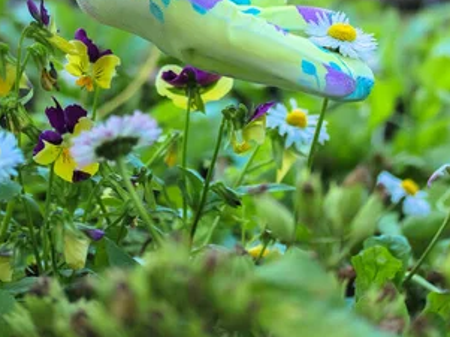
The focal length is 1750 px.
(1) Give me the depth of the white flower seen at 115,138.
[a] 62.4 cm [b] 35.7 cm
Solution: a
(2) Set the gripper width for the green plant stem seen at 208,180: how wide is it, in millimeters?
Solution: 2 mm.
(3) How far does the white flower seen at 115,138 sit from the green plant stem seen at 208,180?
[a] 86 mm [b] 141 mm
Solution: a
